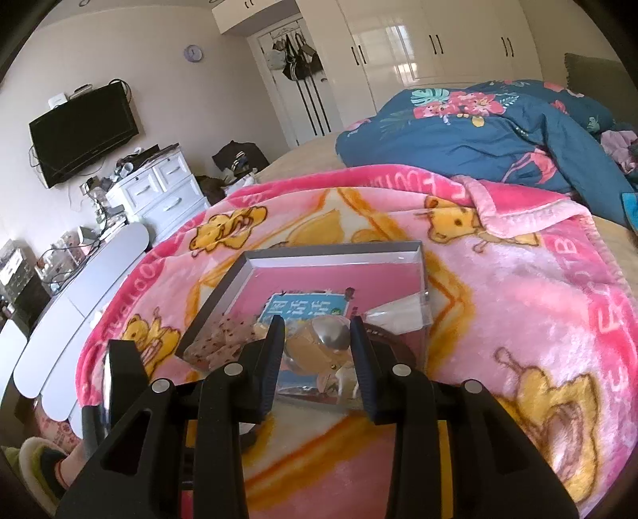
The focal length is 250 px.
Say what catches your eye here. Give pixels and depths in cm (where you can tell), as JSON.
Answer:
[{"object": "clear bubble hair clip", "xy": [325, 343]}, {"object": "blue duvet", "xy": [499, 132], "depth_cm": 34.5}]

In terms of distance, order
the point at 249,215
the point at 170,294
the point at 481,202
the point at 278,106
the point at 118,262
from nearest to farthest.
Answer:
the point at 481,202 < the point at 170,294 < the point at 249,215 < the point at 118,262 < the point at 278,106

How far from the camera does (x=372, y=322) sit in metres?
0.262

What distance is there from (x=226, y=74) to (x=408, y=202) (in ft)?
9.363

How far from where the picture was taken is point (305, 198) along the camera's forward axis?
1.922ft

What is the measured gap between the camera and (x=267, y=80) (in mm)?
2648

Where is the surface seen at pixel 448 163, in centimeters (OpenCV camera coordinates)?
(26.1, -19.6, 40.9)

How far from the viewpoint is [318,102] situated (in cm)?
274.5

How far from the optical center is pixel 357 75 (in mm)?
1930

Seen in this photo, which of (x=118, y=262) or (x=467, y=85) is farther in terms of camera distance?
(x=467, y=85)

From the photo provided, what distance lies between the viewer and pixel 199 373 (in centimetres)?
28.8

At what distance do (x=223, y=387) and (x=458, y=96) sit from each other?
64.9cm

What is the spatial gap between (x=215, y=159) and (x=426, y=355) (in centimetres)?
240.2

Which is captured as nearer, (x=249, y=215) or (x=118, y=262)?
(x=249, y=215)

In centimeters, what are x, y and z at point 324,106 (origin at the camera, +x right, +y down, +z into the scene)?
(9.9, -204.8, 276.6)

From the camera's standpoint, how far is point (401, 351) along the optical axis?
0.216 metres

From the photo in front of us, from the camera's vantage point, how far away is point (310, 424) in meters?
0.204

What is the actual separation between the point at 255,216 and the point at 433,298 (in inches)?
19.04
